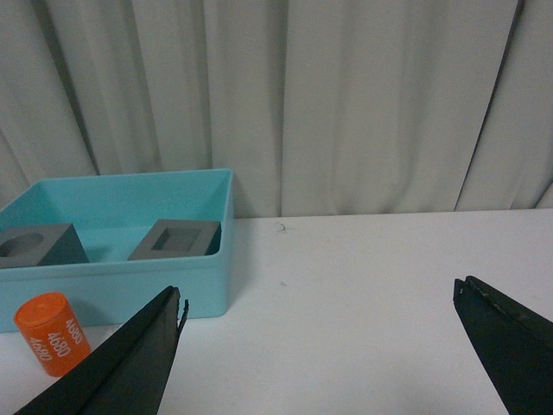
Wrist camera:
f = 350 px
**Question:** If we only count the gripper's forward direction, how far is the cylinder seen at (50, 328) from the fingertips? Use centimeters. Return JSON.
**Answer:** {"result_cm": 15.4}

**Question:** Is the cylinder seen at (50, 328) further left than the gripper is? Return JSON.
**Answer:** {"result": true}

